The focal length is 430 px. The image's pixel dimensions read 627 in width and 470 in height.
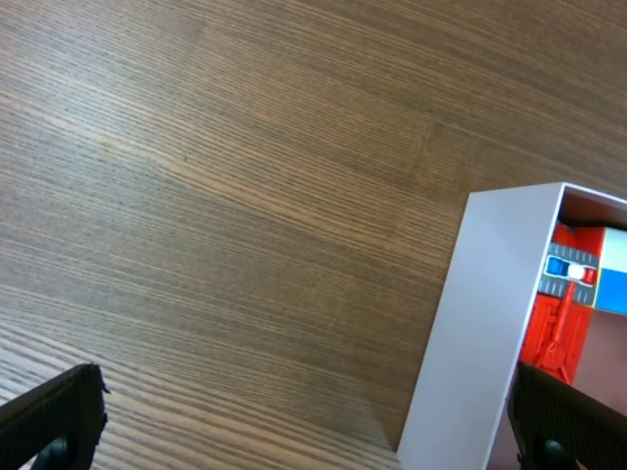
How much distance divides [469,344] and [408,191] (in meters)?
0.11

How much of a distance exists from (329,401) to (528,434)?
0.695ft

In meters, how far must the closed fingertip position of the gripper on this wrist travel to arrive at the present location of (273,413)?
0.20

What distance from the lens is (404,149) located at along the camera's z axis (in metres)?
0.28

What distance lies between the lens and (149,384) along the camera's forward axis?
0.27 metres

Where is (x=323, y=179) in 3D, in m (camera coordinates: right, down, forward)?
(0.006, -0.036, 0.279)

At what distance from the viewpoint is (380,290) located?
28.6 centimetres

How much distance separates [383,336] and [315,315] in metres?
0.05

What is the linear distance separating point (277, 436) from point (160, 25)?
10.85 inches

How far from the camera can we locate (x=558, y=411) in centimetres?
7.7

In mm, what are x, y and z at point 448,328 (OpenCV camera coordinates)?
(85, 59, 267)

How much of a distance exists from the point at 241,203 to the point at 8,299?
15.4cm

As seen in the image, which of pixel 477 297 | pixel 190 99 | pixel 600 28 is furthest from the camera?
pixel 600 28

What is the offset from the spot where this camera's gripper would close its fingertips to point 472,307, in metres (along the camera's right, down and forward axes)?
(0.094, 0.008, 0.151)

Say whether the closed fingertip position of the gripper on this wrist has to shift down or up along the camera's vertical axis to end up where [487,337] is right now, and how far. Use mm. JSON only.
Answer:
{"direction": "down", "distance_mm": 20}

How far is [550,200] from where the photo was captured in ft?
0.67

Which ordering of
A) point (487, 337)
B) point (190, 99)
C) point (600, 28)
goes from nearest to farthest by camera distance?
point (487, 337) < point (190, 99) < point (600, 28)

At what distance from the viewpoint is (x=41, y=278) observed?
25.8 cm

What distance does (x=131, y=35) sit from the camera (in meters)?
0.26

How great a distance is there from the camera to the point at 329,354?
28.3 cm

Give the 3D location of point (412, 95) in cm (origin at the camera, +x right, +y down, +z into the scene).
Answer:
(6.6, -9.3, 28.5)

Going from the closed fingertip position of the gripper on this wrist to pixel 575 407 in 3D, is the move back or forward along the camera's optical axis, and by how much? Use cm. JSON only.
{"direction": "back", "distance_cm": 2.2}

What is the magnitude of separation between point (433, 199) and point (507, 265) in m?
0.08

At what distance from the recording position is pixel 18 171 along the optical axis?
25.4 cm

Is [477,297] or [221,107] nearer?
[477,297]

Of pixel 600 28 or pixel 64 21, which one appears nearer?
pixel 64 21
